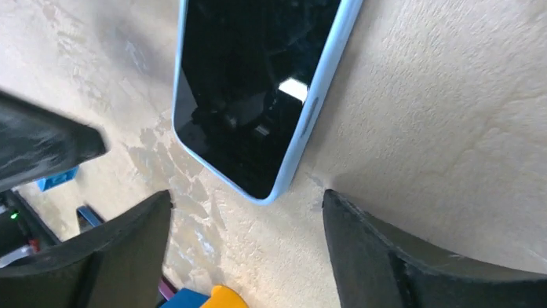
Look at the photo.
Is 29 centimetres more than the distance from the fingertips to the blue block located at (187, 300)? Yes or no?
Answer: Yes
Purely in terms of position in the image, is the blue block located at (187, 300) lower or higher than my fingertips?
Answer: Lower
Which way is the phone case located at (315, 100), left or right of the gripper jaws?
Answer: Right
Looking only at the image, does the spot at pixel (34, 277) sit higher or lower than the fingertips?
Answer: Lower
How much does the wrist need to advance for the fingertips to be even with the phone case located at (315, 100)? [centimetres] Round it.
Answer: 2 centimetres
